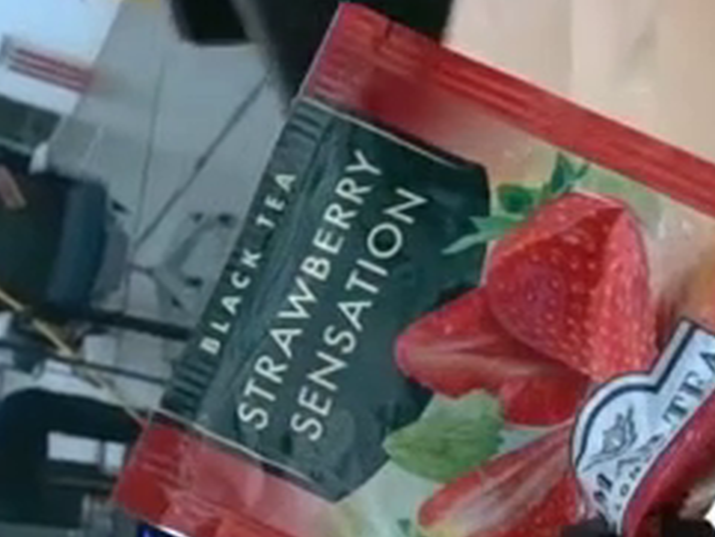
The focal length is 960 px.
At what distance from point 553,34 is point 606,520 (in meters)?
0.33

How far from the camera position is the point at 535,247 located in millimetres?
109

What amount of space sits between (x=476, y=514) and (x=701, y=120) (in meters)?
0.23

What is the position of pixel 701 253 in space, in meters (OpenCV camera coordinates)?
(0.038, -0.002, 0.101)

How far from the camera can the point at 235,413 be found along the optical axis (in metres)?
0.12

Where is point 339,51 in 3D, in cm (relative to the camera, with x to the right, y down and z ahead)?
(-0.1, -2.6, 12.1)

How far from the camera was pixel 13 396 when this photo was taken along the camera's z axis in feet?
9.99

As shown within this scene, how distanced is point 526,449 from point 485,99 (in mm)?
41

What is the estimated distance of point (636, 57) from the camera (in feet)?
1.12

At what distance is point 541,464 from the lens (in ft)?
0.34

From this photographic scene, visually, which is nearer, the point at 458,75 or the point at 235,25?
the point at 458,75

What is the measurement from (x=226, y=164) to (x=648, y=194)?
4.09 m

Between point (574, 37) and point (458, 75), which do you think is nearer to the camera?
point (458, 75)

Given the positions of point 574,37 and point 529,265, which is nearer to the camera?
point 529,265

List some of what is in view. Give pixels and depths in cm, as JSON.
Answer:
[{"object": "red strawberry tea sachet", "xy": [535, 327], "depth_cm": 10.7}]

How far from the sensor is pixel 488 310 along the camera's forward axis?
11.0cm

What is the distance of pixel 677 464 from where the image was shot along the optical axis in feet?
0.32

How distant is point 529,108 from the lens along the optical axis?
4.46 inches
